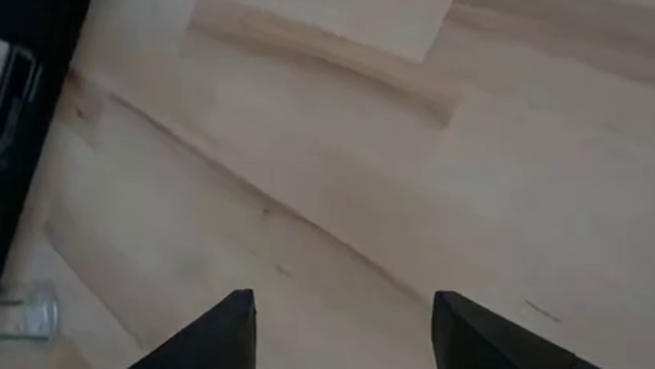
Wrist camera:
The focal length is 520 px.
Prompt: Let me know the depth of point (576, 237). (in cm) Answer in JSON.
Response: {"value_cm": 20.3}

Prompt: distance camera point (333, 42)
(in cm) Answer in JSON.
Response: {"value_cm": 28.0}

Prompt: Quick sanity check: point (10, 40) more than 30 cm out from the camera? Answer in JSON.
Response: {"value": true}

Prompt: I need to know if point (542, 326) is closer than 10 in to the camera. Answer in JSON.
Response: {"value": true}

